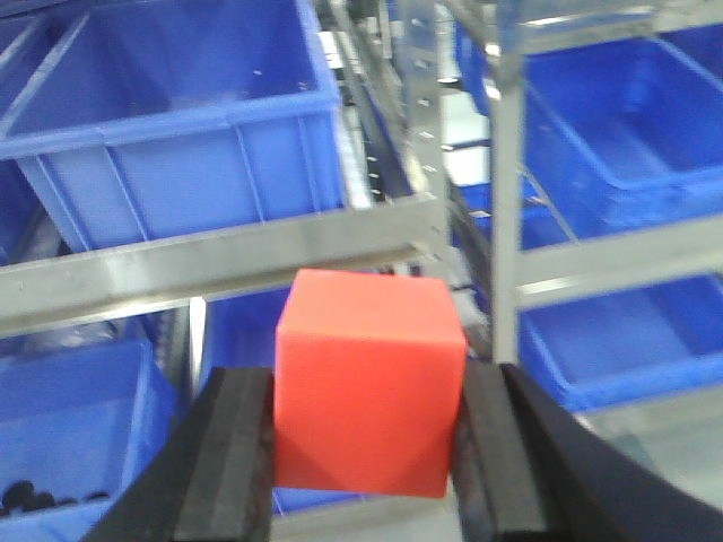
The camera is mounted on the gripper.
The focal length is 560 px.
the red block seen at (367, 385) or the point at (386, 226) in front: The red block seen at (367, 385)
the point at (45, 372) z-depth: 93.7cm
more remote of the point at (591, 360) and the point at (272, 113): The point at (591, 360)
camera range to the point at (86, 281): 67.5cm
